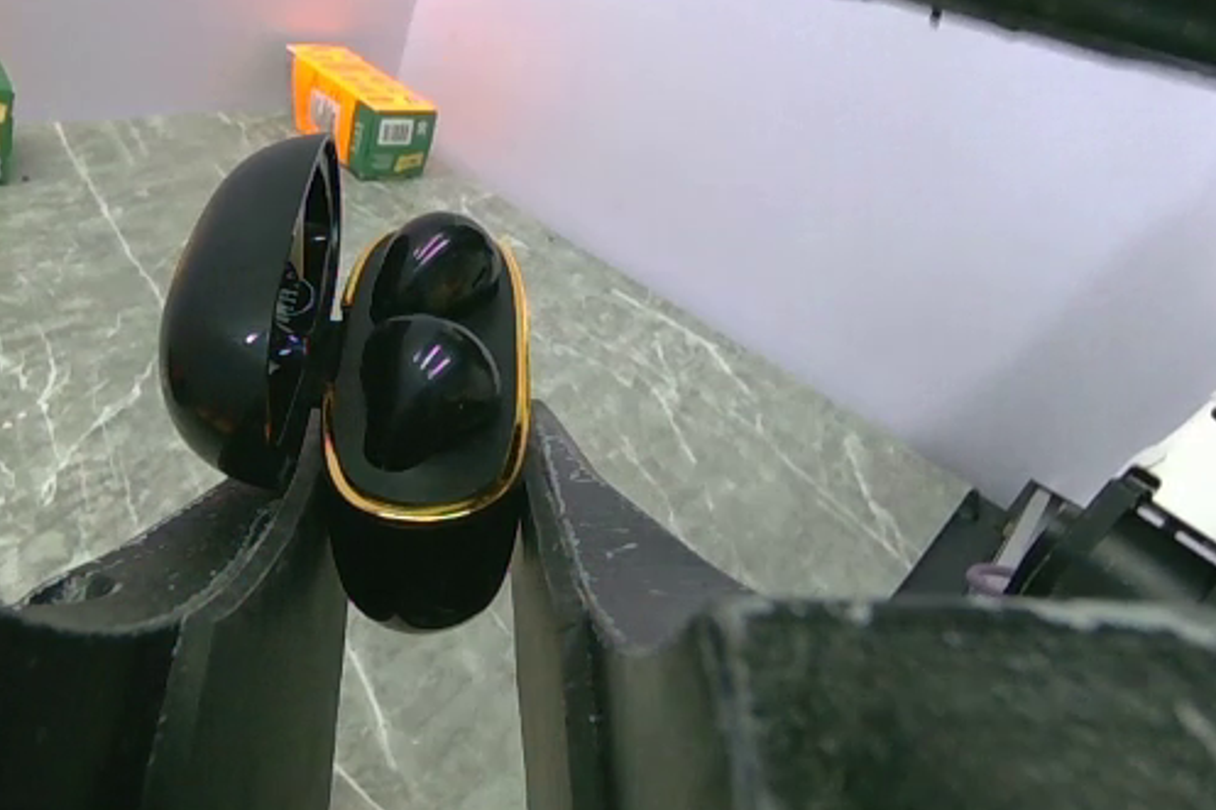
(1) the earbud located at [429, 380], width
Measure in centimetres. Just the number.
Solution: 1.6
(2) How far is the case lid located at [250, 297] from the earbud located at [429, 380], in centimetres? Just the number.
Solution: 2.2
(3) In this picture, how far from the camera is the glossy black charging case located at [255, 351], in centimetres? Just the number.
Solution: 9.1
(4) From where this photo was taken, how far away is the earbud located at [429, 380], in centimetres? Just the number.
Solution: 10.6
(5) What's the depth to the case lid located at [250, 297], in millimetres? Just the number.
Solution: 95
